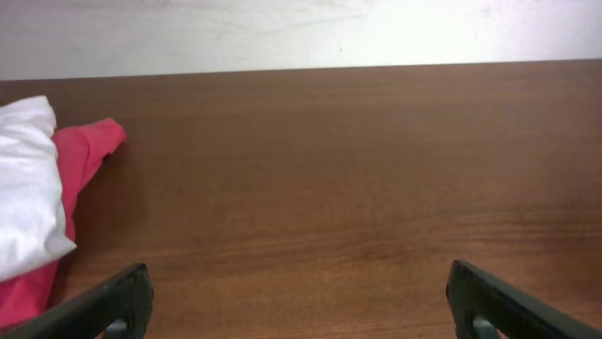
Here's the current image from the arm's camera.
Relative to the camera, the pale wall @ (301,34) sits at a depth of 22 in.
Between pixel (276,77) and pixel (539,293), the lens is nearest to pixel (539,293).
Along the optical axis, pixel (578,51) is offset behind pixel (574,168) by 9 in.
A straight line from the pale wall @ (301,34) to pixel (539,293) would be 20 in long.
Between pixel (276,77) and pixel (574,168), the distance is 18 in.
